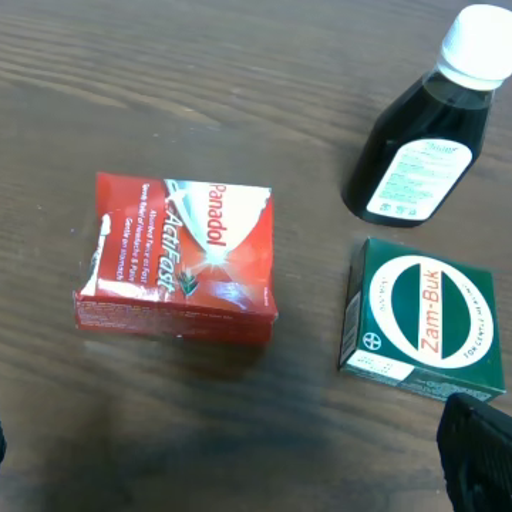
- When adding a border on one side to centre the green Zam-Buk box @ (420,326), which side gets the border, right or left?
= right
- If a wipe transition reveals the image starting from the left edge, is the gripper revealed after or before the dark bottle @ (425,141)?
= before
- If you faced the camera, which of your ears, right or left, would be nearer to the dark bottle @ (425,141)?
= left
